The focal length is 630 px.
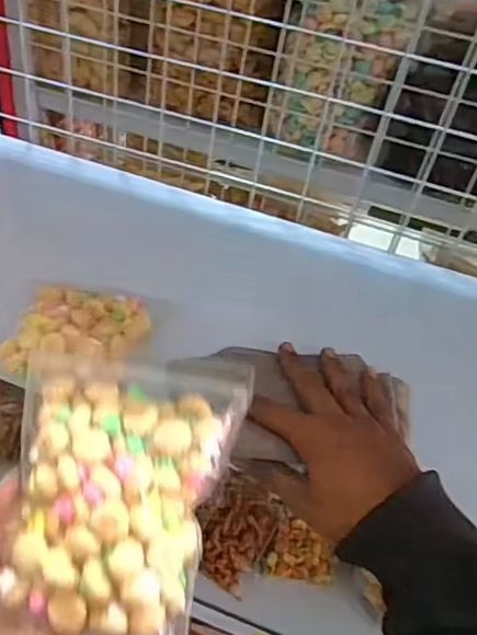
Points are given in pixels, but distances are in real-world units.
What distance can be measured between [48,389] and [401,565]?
21.4 cm

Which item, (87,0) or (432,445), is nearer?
(432,445)

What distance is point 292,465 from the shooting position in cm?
41.2

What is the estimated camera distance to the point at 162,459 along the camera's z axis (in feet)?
0.985

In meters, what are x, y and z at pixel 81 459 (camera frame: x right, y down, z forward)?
(-0.073, 0.066, 0.290)

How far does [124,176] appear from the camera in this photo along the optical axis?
2.112 ft

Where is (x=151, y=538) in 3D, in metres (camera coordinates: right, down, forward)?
(-0.040, 0.102, 0.289)

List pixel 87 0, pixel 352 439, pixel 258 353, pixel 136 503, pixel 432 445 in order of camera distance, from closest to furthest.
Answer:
1. pixel 136 503
2. pixel 352 439
3. pixel 258 353
4. pixel 432 445
5. pixel 87 0

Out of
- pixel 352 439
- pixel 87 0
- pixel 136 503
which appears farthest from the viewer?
pixel 87 0

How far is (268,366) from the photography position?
0.486 meters

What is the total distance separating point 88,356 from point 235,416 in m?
0.155

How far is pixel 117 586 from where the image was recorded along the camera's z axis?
0.282 meters

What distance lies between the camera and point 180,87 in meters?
0.713

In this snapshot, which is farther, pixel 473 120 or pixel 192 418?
pixel 473 120

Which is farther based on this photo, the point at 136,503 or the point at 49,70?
the point at 49,70

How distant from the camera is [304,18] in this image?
0.596 meters

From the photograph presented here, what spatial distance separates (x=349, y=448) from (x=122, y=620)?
6.90 inches

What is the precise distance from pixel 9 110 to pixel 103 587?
66.9 centimetres

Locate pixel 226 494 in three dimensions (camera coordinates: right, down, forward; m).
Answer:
(-0.013, 0.185, 0.662)

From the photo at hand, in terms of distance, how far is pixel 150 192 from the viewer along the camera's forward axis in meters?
0.646

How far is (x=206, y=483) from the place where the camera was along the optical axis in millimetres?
311

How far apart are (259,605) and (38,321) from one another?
447mm
